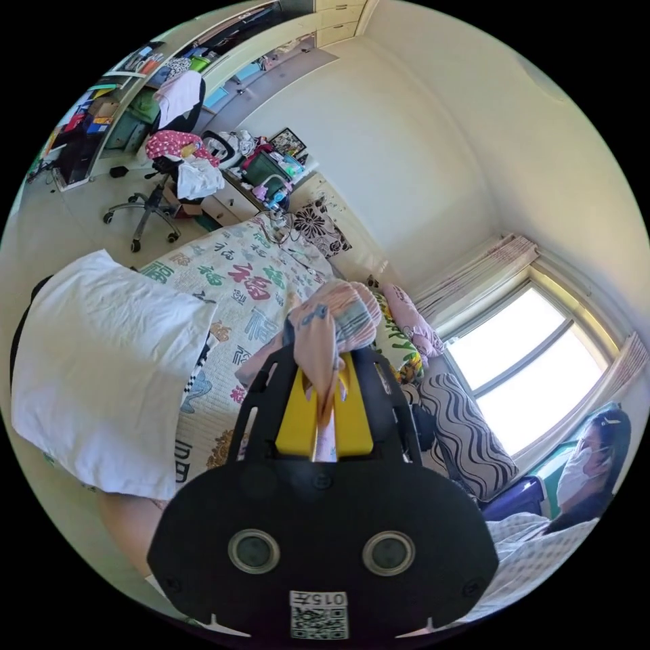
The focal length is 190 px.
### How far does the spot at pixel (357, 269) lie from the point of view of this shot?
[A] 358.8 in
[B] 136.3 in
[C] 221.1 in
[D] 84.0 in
[D] 84.0 in

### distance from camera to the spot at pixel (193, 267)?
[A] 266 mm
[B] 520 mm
[B] 520 mm

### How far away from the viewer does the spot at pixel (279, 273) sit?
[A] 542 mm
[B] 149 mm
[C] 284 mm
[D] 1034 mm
[D] 1034 mm

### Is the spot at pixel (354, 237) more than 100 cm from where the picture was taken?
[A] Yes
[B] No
[A] Yes

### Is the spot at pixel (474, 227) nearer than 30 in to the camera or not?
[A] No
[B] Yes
[A] No

